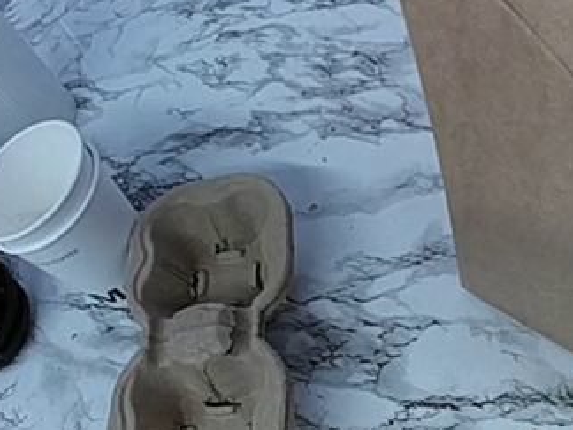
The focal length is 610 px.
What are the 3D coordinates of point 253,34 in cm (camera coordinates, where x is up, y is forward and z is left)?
(16.7, 55.0, 2.9)

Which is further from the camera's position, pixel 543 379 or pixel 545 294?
pixel 543 379

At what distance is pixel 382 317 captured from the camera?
36.2 centimetres

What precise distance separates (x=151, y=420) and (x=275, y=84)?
293 mm

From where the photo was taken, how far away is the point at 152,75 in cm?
56.8

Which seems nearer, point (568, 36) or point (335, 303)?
point (568, 36)

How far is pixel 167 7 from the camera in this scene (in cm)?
62.6

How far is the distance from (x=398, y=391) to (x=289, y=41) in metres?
0.324

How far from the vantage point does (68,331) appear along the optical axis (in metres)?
0.435

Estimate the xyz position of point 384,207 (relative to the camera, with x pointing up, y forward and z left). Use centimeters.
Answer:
(0.4, 40.3, -6.5)

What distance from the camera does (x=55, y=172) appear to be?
1.201ft

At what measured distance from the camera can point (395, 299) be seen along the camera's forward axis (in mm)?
365

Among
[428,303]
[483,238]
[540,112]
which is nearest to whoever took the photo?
[540,112]

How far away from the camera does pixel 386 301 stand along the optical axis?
36.7 cm

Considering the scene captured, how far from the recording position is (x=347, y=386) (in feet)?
1.137

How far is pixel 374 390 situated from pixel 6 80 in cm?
39.9

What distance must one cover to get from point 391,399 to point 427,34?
0.217m

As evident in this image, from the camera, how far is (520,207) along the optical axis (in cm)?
23.6

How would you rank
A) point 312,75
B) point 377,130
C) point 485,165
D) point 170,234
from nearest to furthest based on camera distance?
point 485,165 → point 170,234 → point 377,130 → point 312,75

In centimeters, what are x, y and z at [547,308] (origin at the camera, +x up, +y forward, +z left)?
(-4.8, 28.9, -13.2)

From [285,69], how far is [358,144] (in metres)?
0.112

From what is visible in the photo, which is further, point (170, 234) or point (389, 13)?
point (389, 13)

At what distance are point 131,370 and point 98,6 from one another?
0.512 metres
